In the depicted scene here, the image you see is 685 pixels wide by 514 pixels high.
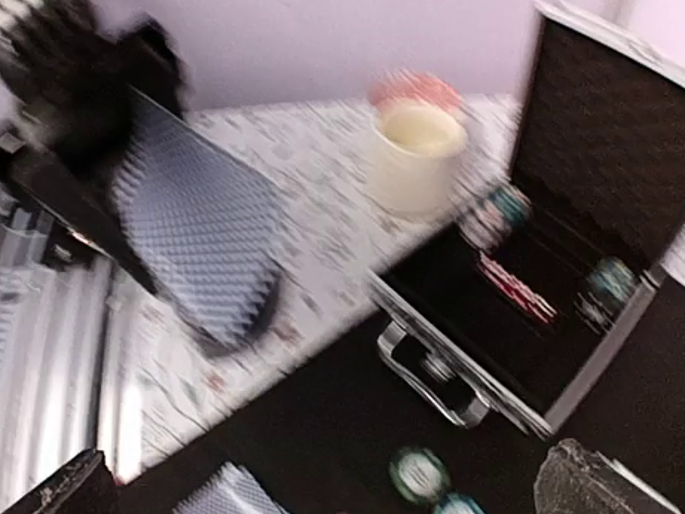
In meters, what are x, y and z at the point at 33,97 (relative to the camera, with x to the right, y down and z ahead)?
(-0.104, -0.052, 0.142)

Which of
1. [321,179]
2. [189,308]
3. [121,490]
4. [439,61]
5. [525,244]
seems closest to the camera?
[189,308]

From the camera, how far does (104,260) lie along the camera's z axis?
477 mm

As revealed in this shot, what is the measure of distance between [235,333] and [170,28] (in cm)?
58.8

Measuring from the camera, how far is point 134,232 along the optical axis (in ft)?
0.633

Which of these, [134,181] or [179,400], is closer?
[134,181]

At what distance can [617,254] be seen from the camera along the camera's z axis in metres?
0.457

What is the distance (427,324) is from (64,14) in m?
0.350

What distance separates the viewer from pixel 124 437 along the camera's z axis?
1.195 ft

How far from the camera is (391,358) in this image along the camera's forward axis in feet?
1.366

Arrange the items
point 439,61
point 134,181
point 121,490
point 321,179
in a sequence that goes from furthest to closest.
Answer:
point 439,61 > point 321,179 > point 121,490 > point 134,181

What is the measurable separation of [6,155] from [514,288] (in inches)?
16.43

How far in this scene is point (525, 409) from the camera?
1.196 ft

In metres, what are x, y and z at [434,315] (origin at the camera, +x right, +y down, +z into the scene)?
(0.076, 0.049, 0.414)

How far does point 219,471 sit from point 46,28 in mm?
325

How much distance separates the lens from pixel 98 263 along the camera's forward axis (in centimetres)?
47.5

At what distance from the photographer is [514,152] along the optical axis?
507mm

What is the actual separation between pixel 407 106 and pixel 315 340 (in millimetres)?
268

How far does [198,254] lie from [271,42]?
22.28 inches

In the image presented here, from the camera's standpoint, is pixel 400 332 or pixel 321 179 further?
pixel 321 179

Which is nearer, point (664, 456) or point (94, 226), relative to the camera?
point (94, 226)

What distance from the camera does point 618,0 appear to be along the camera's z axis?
0.639m

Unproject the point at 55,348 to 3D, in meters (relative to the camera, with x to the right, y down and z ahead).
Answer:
(-0.261, 0.088, 0.408)
